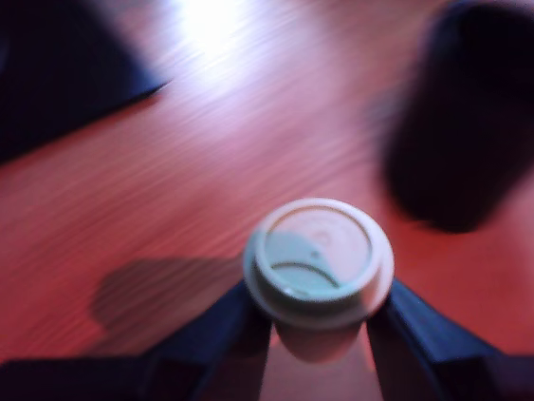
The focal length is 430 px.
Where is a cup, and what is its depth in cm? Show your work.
Location: (320, 267)
Endpoints: (255, 228), (370, 315)
Apparent size = sqrt((370 - 255)^2 + (315 - 228)^2) = 144 px
Actual size: about 3.3 cm
Distance from the camera = focal length * actual size / apparent size = 430 * 3.3 / 144 = 9.9 cm
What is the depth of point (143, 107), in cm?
28.4
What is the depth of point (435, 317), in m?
0.09
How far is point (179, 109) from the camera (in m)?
0.29
